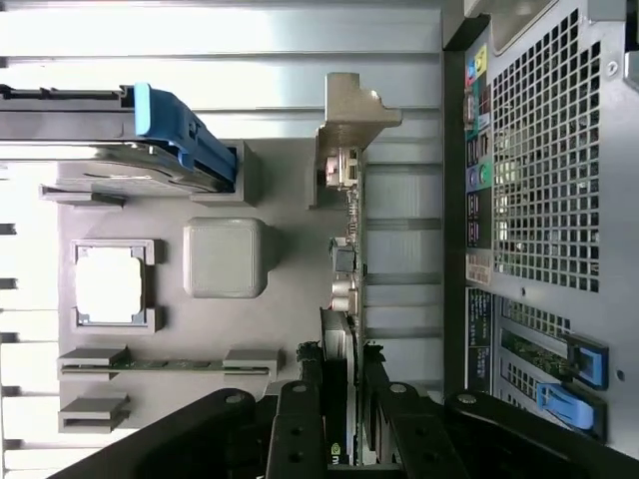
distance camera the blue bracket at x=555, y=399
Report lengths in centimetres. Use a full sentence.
The blue bracket at x=555, y=399 appears at a camera distance of 15.9 centimetres.
